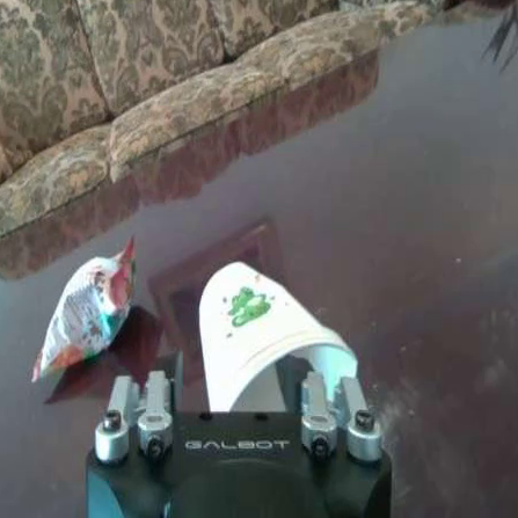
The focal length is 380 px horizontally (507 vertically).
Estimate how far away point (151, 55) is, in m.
1.584
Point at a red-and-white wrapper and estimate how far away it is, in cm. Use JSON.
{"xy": [87, 308], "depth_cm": 33.0}
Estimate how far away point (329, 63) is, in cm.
112.8
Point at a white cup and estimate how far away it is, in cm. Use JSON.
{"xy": [254, 332], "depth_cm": 20.9}
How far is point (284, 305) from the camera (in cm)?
22.2
